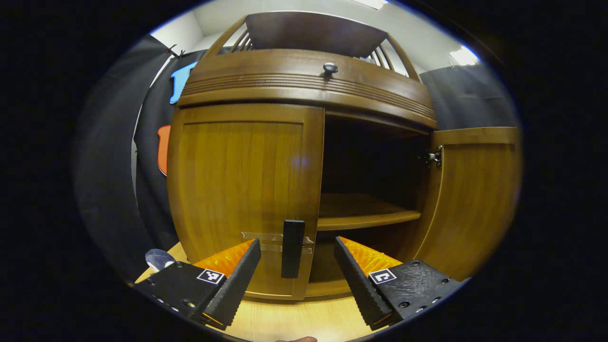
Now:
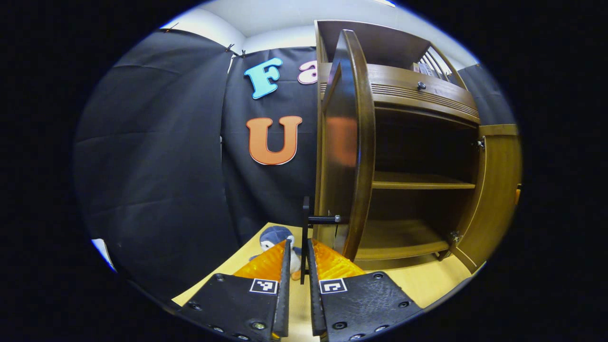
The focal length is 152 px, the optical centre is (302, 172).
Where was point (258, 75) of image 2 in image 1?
[181, 77]
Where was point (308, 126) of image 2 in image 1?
hidden
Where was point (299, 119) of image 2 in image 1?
hidden
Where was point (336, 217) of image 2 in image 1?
moved
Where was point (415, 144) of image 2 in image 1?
[333, 156]
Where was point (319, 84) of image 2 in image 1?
[183, 85]
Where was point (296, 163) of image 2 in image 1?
hidden
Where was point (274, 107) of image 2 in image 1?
hidden
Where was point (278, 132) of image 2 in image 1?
hidden
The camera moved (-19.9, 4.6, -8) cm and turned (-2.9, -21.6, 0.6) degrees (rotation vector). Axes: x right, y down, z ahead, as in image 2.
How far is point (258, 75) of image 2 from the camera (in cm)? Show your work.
Same point in image 1: (181, 77)
Lens distortion: too large to triangulate
Estimated depth ≈ 72.2 cm
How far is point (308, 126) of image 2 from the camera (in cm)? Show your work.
Same point in image 1: hidden, so can't triangulate
Estimated depth ≈ 72.2 cm
